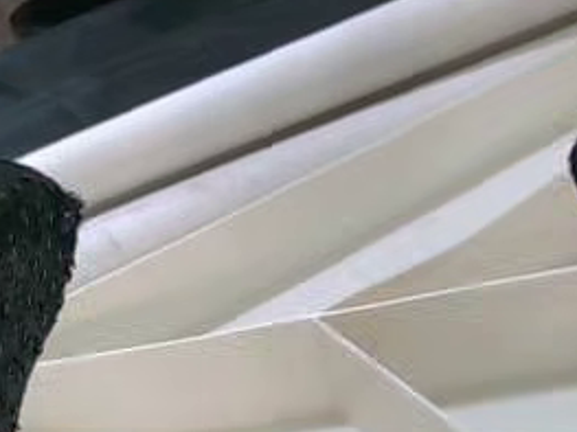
what is distance between the surface at (431, 123) and the surface at (253, 156)

6.4 cm.

the camera and the surface at (253, 156) more than 10 cm apart?

Yes.

Taking 39 cm as the threshold, is the surface at (431, 123) beyond it from the camera?

No.

If I drew a straight line from the surface at (365, 202) to the surface at (483, 242), how long would it be?

4.9 cm.

Does the surface at (128, 235) or the surface at (1, 299) sit farther from the camera?

The surface at (128, 235).

depth of the surface at (365, 202)

29.0 cm.

